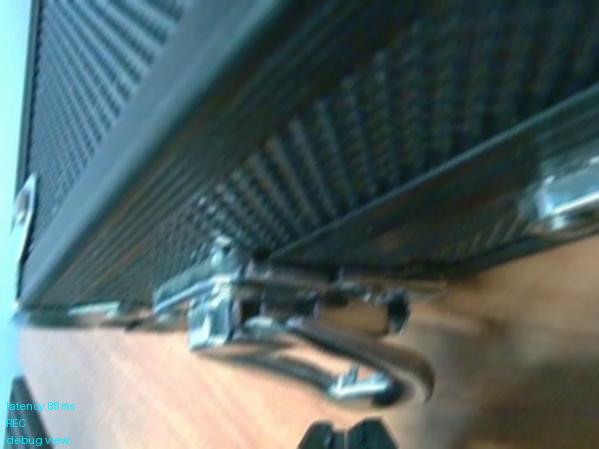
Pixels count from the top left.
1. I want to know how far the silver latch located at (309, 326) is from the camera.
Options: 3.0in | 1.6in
3.0in
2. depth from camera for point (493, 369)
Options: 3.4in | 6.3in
3.4in
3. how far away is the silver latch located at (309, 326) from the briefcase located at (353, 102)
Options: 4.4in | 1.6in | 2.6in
1.6in
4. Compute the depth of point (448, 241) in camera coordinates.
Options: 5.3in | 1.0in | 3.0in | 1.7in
3.0in
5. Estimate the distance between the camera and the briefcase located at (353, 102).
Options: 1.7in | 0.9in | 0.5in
1.7in
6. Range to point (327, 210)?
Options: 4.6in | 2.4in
2.4in
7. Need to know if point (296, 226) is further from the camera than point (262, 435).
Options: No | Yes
No
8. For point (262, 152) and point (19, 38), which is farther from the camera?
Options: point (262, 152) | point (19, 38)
point (19, 38)
